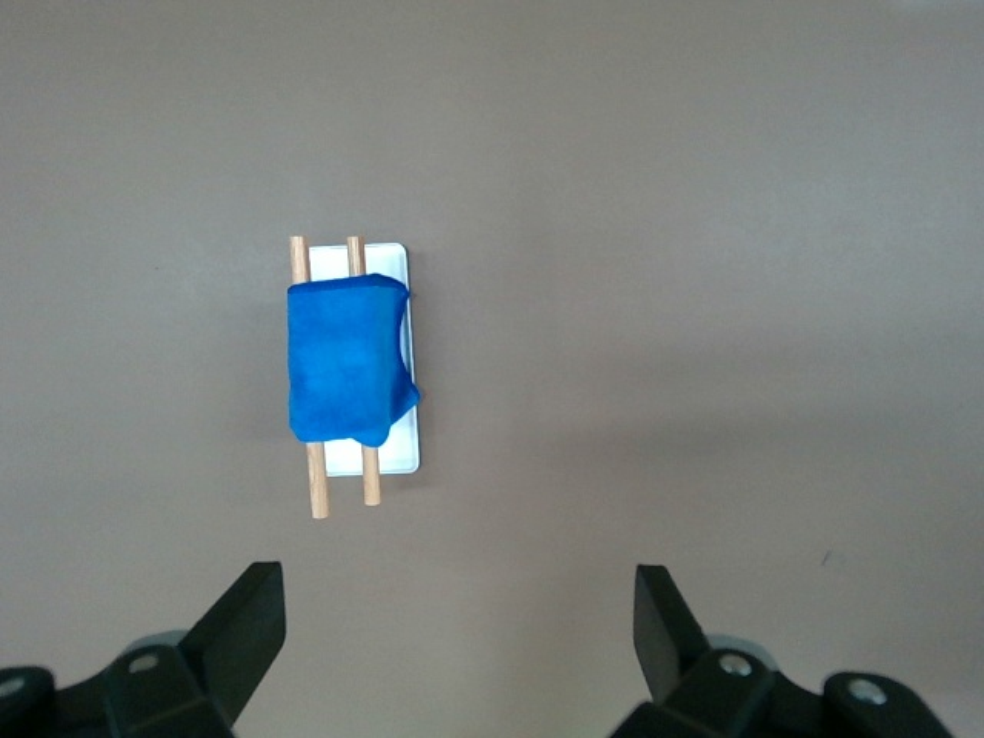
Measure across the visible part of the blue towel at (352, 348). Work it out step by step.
Actual span ≈ 13.7 cm
Edges: (350, 278), (355, 439)
Apparent span = √((355 − 350)² + (439 − 278)²) = 161 px
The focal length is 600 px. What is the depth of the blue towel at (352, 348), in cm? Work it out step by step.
Depth = focal length × actual span / apparent span = 600 × 13.7 / 161 = 51.1 cm
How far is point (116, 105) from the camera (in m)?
0.599
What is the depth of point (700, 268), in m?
0.624
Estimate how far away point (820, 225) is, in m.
0.621
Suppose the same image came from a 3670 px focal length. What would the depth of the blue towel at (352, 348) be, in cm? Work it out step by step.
Depth = focal length × actual span / apparent span = 3670 × 13.7 / 161 = 312.3 cm
